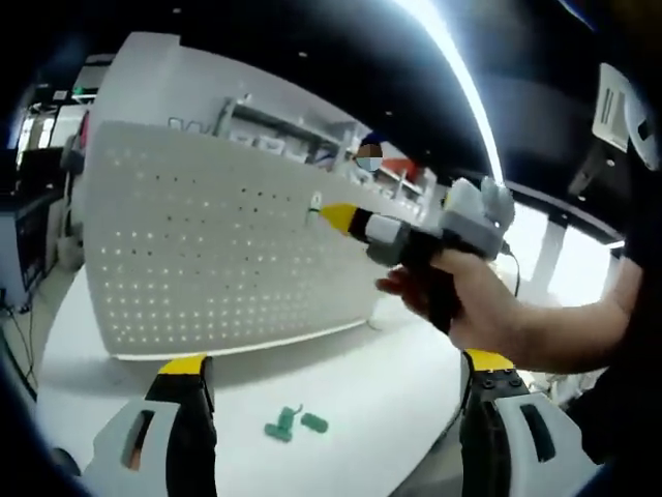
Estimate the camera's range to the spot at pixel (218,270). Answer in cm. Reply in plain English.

The spot at pixel (218,270) has a depth from the camera of 30.2 centimetres.

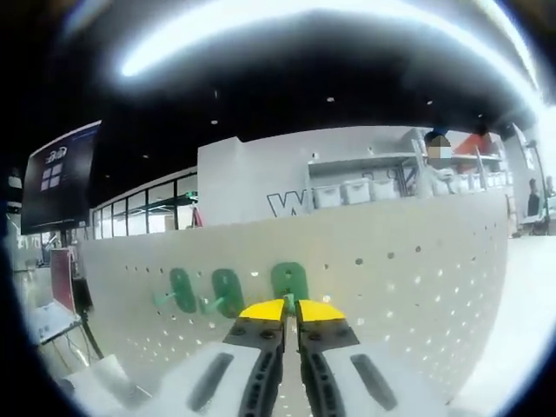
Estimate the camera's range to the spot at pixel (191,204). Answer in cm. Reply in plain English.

The spot at pixel (191,204) has a depth from the camera of 345.1 centimetres.

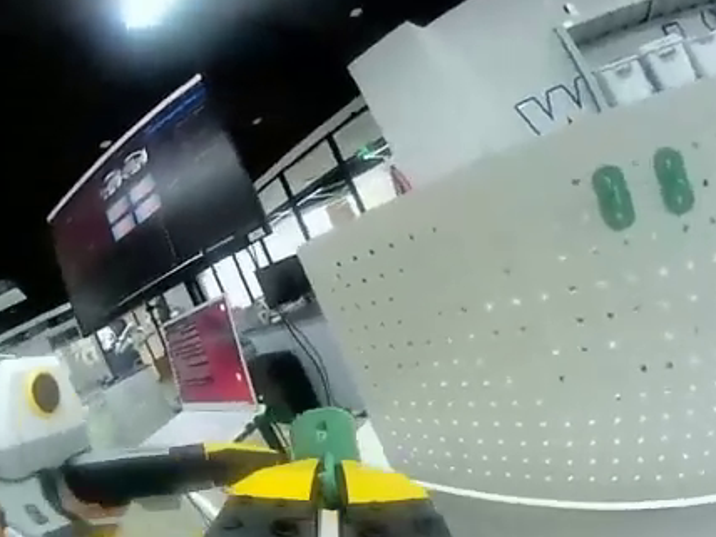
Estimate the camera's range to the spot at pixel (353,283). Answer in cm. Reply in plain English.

The spot at pixel (353,283) has a depth from the camera of 38.7 centimetres.

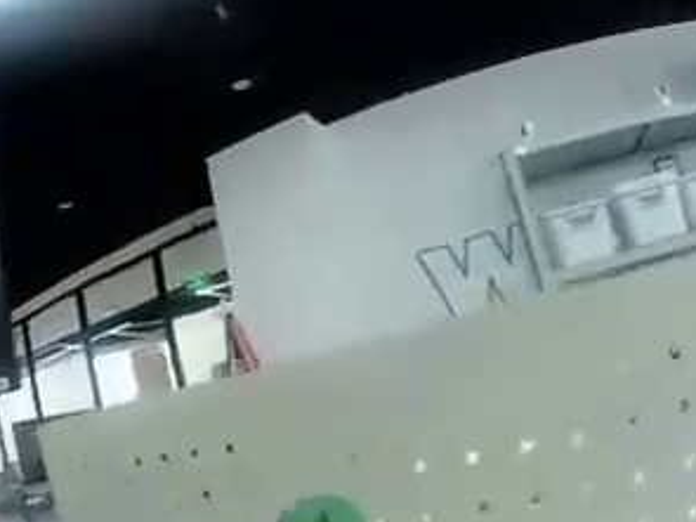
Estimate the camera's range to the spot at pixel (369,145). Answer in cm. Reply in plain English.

The spot at pixel (369,145) has a depth from the camera of 293.4 centimetres.

